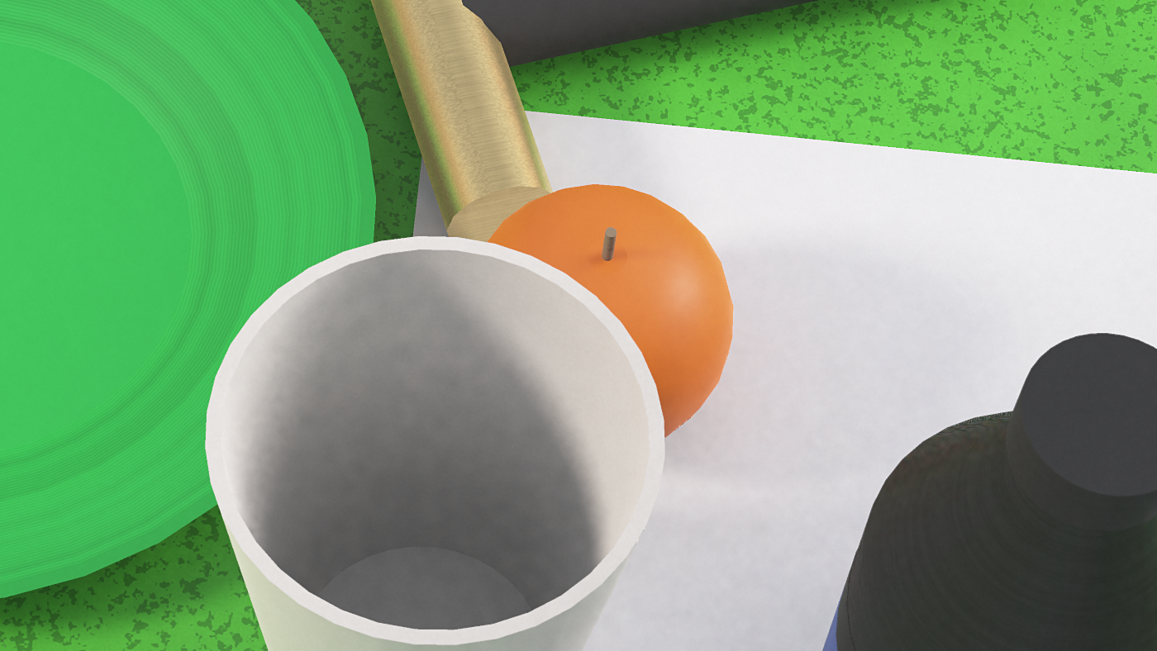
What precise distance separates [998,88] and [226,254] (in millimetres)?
197

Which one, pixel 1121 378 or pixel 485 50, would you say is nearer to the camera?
pixel 1121 378

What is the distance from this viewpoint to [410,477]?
27.20 inches

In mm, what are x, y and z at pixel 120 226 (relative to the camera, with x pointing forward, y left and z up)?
(752, 108, 23)

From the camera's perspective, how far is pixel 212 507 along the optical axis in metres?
0.722

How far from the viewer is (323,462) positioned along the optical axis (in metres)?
0.671

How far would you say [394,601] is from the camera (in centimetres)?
70.7

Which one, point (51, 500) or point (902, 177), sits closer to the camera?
point (51, 500)

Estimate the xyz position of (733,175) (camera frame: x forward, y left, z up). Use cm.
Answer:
(77.3, -3.7, 3.6)

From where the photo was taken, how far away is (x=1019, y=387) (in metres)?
0.749

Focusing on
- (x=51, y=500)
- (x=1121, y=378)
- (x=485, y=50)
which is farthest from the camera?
(x=485, y=50)

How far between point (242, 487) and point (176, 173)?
5.96 inches

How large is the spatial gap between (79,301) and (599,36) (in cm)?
14.0

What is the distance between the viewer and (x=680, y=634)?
71.3 centimetres

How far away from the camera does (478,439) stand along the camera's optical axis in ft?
2.221

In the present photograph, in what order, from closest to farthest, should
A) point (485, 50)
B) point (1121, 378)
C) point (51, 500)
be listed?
point (1121, 378), point (51, 500), point (485, 50)

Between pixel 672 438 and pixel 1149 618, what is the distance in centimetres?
20.5

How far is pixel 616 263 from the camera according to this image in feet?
2.273

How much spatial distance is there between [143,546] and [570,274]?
0.110 meters

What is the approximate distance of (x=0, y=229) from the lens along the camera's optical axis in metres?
0.749

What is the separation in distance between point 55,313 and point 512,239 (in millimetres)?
114

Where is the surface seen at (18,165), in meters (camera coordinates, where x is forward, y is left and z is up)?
(0.758, 0.133, 0.038)
